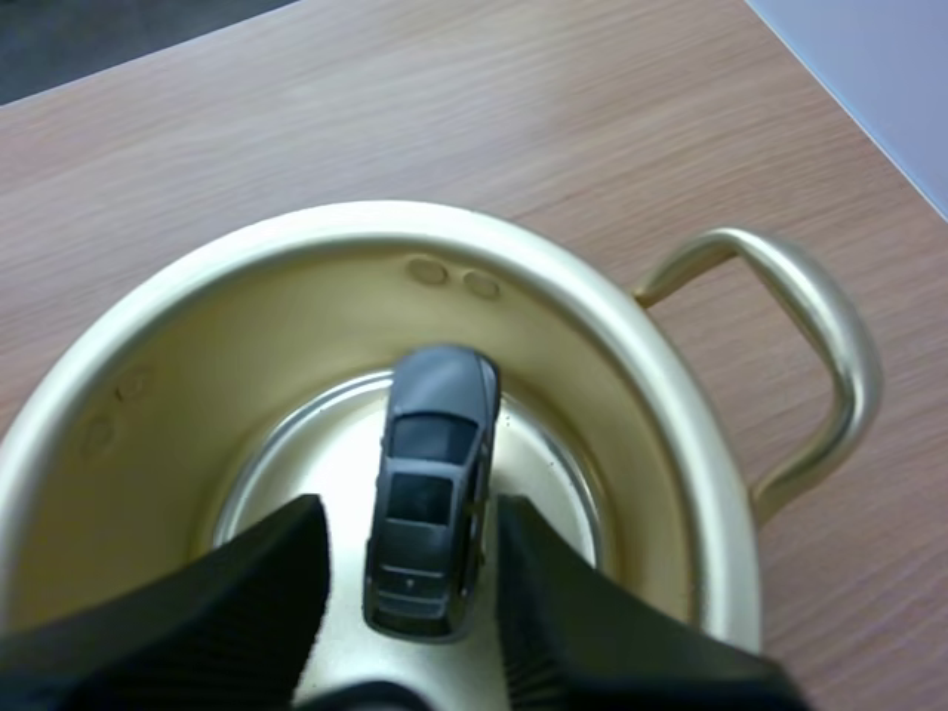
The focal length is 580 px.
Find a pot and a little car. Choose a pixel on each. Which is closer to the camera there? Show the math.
Pot: pixel (179, 341), depth ≈ 14.9 cm
Little car: pixel (431, 491), depth ≈ 11.3 cm
Depths: 11.3 < 14.9
Closer to the camera: little car
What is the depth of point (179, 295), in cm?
14.2
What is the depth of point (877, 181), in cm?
21.5
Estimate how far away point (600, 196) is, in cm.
22.6
